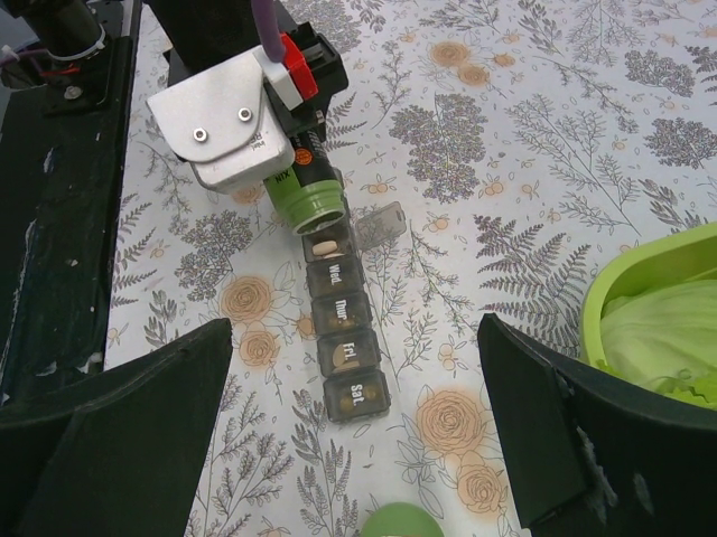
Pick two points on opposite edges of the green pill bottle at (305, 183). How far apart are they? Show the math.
Physical size ≈ 4.6 cm
Opposite edges: (271, 200), (333, 171)
Size in the image = sqrt((333 - 271)^2 + (200 - 171)^2) = 68 px
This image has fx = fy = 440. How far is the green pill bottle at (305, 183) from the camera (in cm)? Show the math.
Distance = focal length * physical size / size in the image = 440 * 4.6 / 68 = 29.8 cm
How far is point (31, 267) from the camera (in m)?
0.367
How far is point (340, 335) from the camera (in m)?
0.291
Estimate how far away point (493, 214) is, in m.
0.354
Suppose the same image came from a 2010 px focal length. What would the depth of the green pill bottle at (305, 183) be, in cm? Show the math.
Distance = focal length * physical size / size in the image = 2010 * 4.6 / 68 = 136.0 cm
